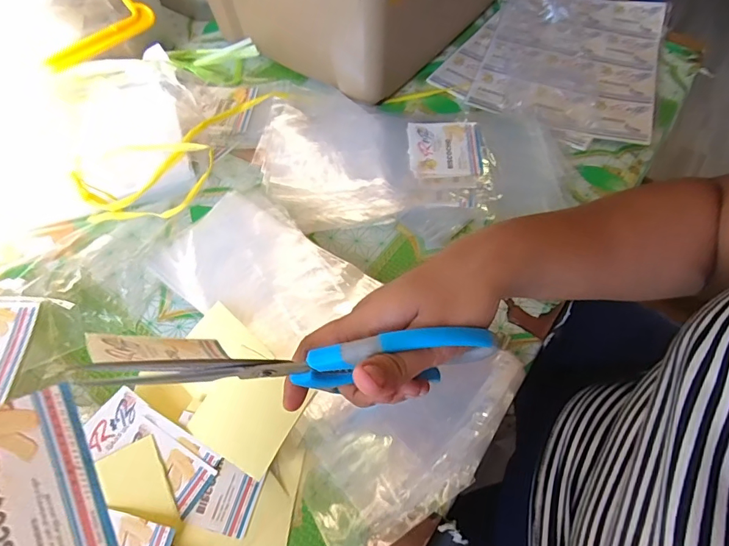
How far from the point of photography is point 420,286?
9.15 inches

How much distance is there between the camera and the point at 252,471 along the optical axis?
0.312 meters

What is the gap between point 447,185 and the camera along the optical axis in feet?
1.468

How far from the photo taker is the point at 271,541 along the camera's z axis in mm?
306

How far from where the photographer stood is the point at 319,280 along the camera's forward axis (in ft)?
1.227

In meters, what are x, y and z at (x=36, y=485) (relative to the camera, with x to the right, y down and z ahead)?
(-0.129, 0.084, 0.181)

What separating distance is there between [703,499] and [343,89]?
19.70 inches

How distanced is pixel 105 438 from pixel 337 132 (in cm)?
35.5

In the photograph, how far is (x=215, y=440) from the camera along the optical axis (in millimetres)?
327

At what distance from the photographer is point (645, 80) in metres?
0.531

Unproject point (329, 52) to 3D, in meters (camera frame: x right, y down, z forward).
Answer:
(-0.040, -0.257, 0.520)

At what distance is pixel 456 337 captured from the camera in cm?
22.3

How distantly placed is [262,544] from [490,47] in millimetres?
596

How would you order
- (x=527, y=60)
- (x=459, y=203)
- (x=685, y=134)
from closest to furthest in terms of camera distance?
(x=459, y=203) < (x=527, y=60) < (x=685, y=134)

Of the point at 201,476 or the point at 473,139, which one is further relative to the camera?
the point at 473,139

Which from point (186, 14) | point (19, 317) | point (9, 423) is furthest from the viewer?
point (186, 14)

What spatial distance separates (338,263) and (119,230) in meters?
0.219

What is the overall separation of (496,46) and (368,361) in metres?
0.523

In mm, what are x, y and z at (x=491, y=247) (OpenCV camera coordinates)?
(70, -14, 242)

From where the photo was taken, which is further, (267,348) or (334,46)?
(334,46)

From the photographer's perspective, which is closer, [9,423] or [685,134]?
[9,423]

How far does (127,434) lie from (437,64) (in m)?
0.535

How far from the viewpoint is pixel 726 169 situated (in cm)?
126.2
